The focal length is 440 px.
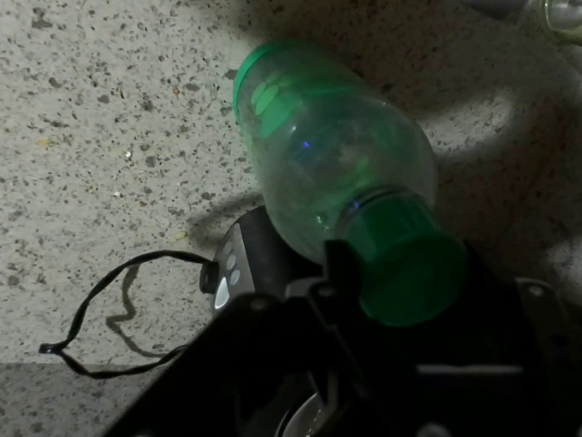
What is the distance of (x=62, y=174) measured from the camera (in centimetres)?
36.1

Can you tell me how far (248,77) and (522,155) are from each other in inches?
12.44

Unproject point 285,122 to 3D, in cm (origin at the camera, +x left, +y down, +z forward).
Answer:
(0.2, -4.4, 20.4)

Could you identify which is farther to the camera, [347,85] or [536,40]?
[536,40]

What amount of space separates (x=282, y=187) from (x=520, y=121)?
344mm

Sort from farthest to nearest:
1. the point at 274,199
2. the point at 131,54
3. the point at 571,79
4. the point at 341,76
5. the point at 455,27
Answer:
the point at 571,79 > the point at 455,27 > the point at 131,54 > the point at 341,76 > the point at 274,199

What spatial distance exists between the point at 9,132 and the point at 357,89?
0.880ft

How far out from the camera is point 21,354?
44.0 centimetres

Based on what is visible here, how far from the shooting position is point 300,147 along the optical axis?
18.9 centimetres

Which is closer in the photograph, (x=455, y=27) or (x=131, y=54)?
(x=131, y=54)

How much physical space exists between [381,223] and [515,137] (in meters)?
0.363

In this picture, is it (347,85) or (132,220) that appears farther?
(132,220)

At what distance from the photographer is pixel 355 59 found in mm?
364

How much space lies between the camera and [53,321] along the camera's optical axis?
0.429 m

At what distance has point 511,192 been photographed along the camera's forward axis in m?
0.476

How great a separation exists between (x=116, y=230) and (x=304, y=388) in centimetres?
22.0

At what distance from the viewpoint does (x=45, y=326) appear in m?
0.430

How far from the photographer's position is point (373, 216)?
15.2cm

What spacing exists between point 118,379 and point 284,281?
24.6 cm

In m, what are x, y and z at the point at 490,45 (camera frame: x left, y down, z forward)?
(-0.177, -0.153, 0.384)

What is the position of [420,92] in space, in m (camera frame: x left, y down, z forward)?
(-0.116, -0.113, 0.392)

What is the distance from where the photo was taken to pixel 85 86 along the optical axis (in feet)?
1.089

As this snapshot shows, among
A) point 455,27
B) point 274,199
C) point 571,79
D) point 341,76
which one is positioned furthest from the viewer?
point 571,79
